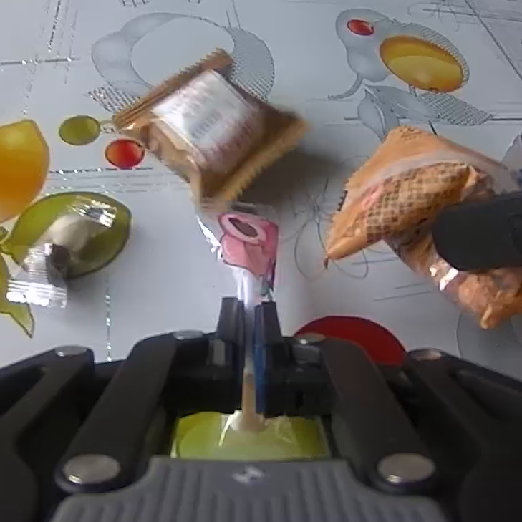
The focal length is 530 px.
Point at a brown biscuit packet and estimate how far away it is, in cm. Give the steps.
Pixel: (206, 129)
Edges: (169, 167), (242, 89)
Apparent size = √((242 − 169)² + (167 − 89)²) = 107 px
Physical size ≈ 4.4 cm
Depth = focal length × physical size / apparent size = 530 × 4.4 / 107 = 21.8 cm
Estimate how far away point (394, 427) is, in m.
0.07
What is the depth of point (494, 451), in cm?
5.8
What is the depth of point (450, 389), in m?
0.08
